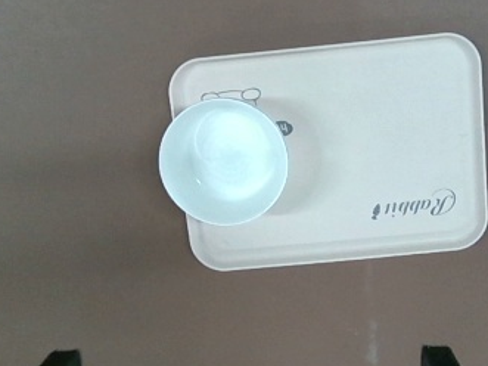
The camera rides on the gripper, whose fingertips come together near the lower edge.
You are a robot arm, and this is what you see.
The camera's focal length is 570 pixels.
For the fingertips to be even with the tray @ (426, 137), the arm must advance 16.3 inches.
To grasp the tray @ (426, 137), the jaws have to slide right.
